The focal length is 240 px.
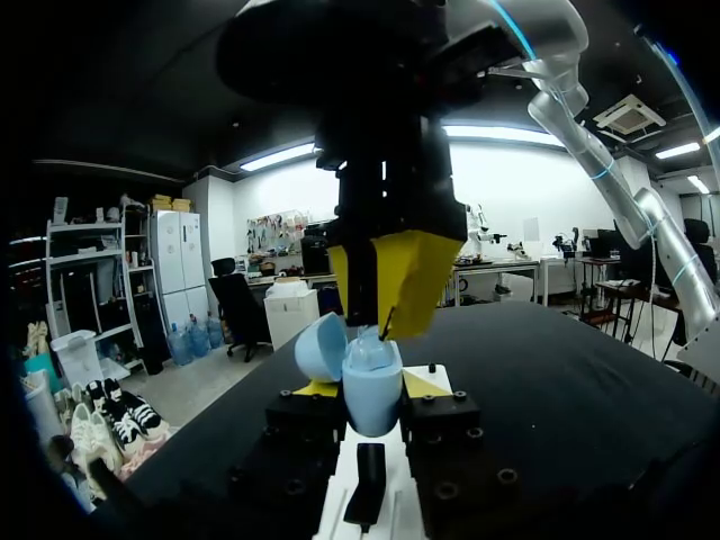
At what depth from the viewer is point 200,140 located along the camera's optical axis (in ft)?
8.270

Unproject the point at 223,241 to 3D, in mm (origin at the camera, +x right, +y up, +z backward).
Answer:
(-2375, 653, -3095)

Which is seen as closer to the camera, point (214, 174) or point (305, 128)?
point (305, 128)

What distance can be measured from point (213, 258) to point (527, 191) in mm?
4614

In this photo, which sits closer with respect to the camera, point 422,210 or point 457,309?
point 422,210

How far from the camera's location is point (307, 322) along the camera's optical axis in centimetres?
220.3

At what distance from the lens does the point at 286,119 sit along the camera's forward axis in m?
2.623

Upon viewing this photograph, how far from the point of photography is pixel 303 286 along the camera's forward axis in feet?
7.490

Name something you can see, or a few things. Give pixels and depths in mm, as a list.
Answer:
- softly shining earbud case (371, 395): 79 mm

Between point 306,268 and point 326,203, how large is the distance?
1040 millimetres

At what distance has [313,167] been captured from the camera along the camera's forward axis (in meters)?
3.150

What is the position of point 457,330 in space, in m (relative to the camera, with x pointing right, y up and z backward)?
(0.181, -0.105, -0.505)

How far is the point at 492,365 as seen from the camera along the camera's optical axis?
326 mm

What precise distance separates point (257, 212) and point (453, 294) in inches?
122.33

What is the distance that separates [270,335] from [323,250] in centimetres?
114.7

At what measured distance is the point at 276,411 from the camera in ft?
0.205

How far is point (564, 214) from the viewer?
2602mm

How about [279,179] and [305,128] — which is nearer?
[305,128]
